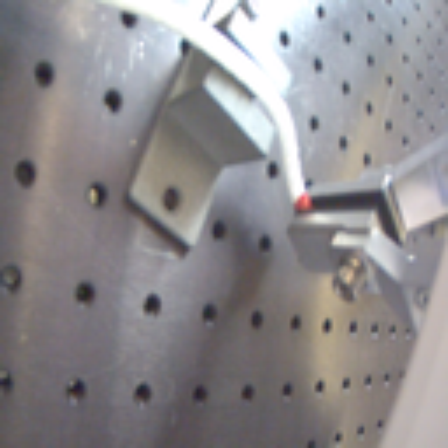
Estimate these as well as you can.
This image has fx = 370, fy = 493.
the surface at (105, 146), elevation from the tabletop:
0.0 in
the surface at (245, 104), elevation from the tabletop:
1.1 in
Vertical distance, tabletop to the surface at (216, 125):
0.7 in
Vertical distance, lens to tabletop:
4.7 in
